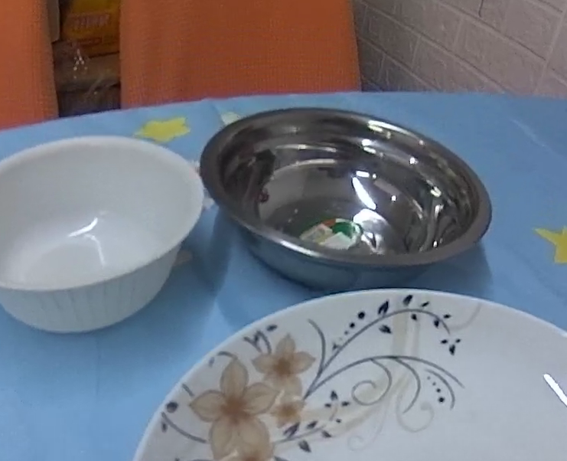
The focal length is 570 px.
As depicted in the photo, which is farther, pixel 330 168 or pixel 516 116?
pixel 516 116

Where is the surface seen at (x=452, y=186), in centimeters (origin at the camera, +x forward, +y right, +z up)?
(29.5, 8.9, 2.5)

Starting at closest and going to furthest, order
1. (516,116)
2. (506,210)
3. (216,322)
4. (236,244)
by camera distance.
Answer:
(216,322) → (236,244) → (506,210) → (516,116)

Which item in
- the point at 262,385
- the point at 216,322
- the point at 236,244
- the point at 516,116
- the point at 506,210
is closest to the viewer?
the point at 262,385

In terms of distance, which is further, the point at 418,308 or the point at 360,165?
the point at 360,165

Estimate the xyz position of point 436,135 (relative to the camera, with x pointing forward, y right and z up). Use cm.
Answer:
(43.2, 11.7, 7.7)

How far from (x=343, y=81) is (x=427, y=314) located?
31.28 inches

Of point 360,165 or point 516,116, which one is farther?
point 516,116

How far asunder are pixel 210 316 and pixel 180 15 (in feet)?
2.152

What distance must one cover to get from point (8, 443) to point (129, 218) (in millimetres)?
129

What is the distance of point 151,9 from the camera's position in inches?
30.26

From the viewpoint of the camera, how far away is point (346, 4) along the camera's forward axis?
0.885 metres

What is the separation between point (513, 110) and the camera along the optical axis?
510 millimetres

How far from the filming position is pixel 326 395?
16.2 centimetres

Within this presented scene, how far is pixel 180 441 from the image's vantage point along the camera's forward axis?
0.132 meters

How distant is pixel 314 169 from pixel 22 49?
55.8 cm

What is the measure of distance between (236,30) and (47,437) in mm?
746

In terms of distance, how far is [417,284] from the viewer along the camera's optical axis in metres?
0.285

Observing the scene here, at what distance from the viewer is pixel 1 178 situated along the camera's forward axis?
0.253m

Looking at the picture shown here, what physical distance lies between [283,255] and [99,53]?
37.99 inches

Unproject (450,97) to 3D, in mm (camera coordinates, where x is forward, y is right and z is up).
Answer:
(506, 151, 128)

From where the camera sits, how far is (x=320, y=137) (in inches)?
12.68

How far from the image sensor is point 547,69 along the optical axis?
2.290 feet
